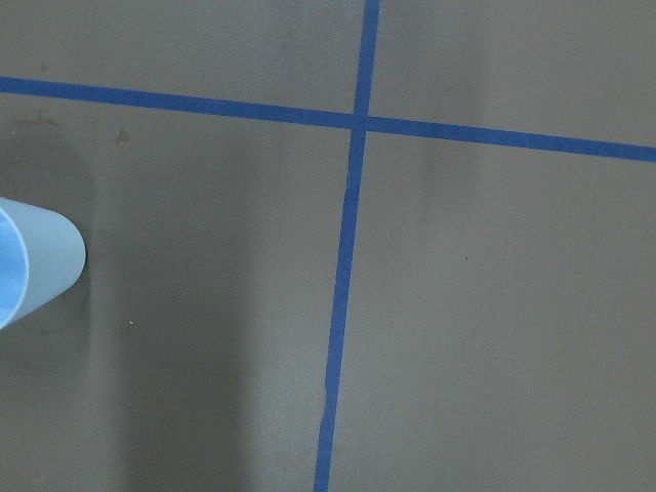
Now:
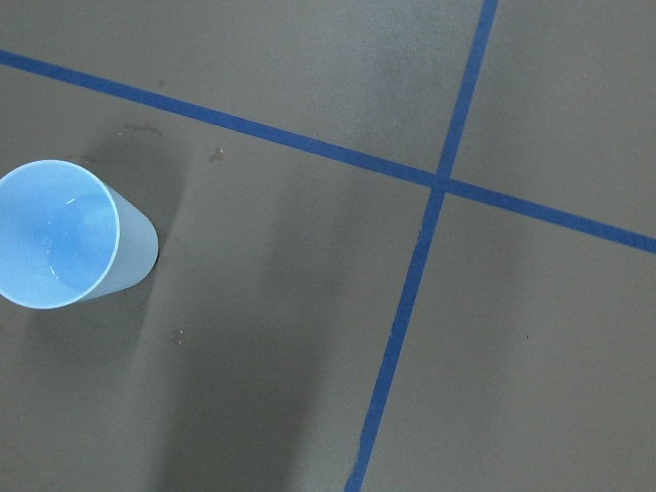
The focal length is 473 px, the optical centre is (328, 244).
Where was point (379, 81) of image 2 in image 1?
[277, 23]
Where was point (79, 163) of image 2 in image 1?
out of view
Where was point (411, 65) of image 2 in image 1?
out of view
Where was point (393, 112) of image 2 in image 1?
[297, 55]
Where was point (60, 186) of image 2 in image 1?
out of view
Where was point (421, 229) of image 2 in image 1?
[348, 173]
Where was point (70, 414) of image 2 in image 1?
[41, 421]
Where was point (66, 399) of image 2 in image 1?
[33, 408]
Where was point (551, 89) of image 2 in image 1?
[457, 1]
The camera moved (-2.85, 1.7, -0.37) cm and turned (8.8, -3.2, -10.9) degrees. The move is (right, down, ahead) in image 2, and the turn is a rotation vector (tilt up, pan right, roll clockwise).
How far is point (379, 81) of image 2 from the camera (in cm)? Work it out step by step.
Same point in image 1: (277, 23)
Lens distortion: small
Without the rotation = (277, 23) rotated by (-8.8, 3.2, 10.9) degrees = (339, 103)
Parallax in x = 339 - 379 = -40 px
Pixels from centre = 339 - 328 = 11 px
Depth = (focal length · move right - pixels from centre · move ahead) / parallax = (473 · (-2.85) - 11 · (-0.37)) / (-40) = (-1348.05 - (-4.07)) / (-40) = -1343.98 / (-40) = 33.6 cm
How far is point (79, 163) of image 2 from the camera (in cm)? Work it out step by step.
Same point in image 1: out of view, so can't triangulate
Depth ≈ 33.0 cm
